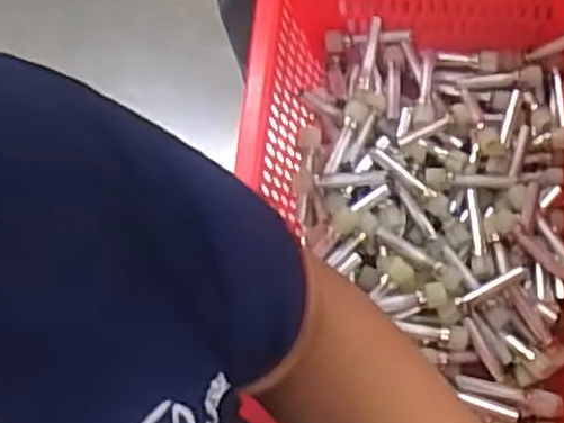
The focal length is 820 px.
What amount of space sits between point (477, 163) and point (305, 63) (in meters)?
0.21

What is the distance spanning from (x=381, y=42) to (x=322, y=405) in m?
0.52

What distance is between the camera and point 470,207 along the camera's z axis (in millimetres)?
826

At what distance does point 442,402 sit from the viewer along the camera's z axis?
0.46 meters

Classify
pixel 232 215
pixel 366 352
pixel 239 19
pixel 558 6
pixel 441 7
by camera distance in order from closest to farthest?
pixel 232 215 < pixel 366 352 < pixel 558 6 < pixel 441 7 < pixel 239 19

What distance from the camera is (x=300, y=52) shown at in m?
0.85

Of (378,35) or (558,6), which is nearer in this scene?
(558,6)

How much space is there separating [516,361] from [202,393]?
1.697ft

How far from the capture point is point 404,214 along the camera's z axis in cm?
82.5

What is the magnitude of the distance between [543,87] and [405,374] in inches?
19.63

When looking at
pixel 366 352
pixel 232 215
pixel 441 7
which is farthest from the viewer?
pixel 441 7

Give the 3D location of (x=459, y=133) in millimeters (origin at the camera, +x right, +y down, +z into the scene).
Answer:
(189, -83, 854)

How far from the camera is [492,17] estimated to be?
2.865 feet

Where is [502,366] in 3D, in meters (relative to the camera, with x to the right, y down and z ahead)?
(0.214, 0.151, 0.774)

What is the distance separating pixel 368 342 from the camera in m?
0.48

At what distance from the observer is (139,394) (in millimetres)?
286

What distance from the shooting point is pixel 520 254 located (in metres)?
0.78

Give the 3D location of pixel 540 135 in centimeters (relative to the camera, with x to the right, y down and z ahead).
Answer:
(27.1, -8.0, 83.4)

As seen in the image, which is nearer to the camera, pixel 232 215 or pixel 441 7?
pixel 232 215

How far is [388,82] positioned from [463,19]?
0.11 meters

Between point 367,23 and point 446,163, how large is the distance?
0.18m

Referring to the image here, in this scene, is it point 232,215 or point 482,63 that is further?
point 482,63

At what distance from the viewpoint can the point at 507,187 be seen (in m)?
0.82
